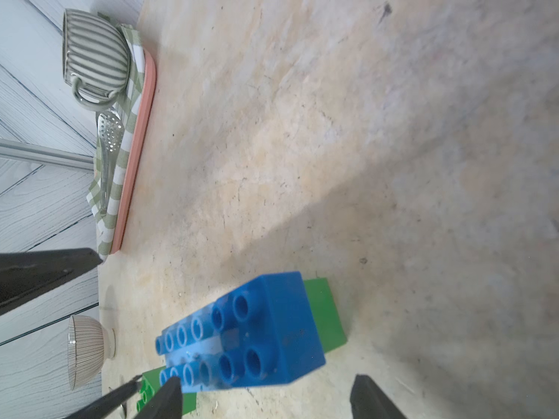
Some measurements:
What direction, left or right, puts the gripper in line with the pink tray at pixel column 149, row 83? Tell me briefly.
My answer: left.

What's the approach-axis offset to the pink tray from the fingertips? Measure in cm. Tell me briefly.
28.9 centimeters more.

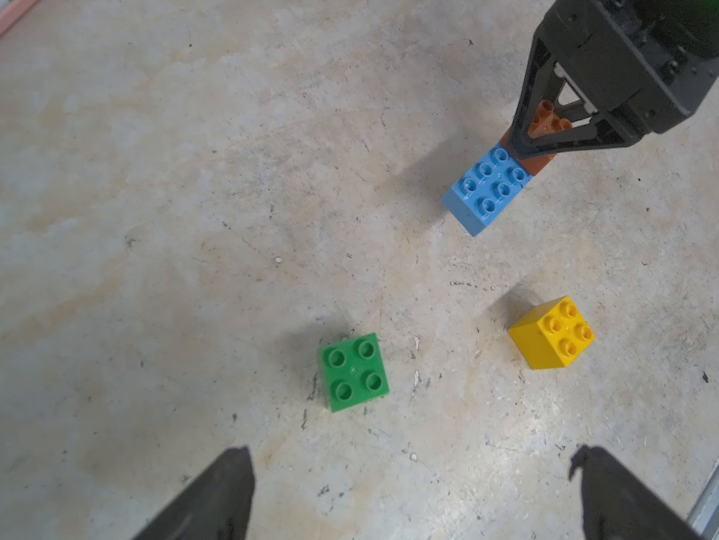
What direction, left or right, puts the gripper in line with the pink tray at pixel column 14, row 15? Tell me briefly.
My answer: left.

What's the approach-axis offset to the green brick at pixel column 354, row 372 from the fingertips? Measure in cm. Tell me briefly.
8.9 centimeters more.

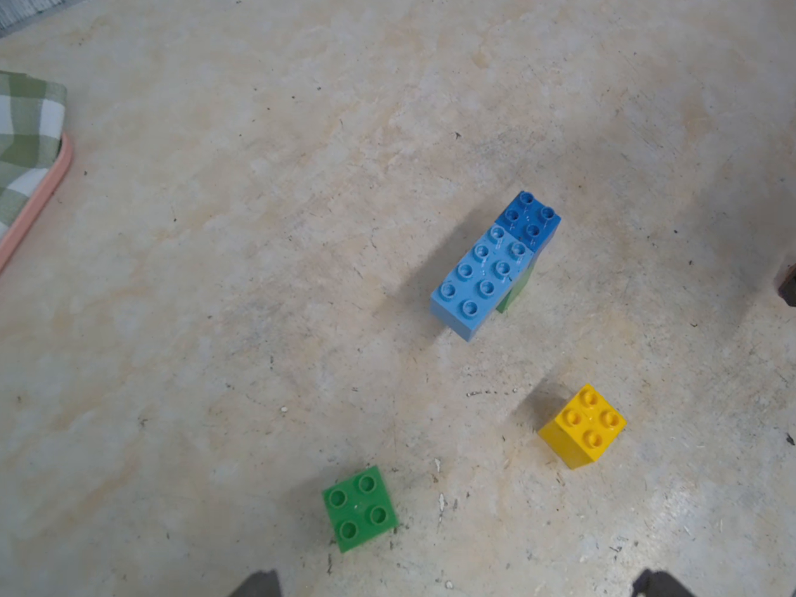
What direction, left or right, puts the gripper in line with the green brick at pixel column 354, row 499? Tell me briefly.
My answer: left.

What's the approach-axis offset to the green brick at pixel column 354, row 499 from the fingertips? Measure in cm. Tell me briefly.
10.1 centimeters more.

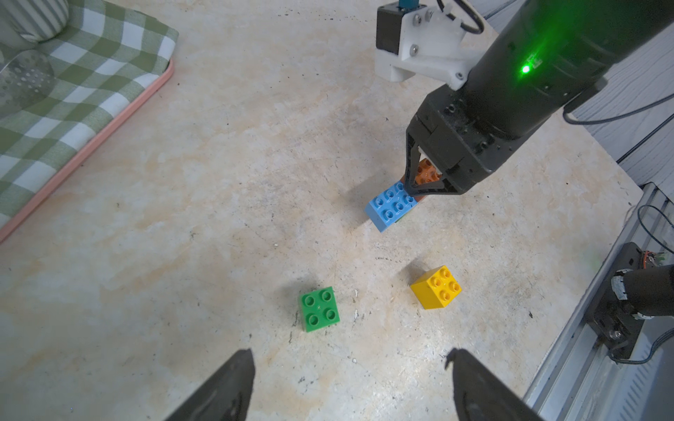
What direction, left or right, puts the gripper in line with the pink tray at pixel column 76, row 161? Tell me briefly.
My answer: left.

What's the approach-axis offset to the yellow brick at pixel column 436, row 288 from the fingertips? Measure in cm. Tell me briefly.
13.3 centimeters more.

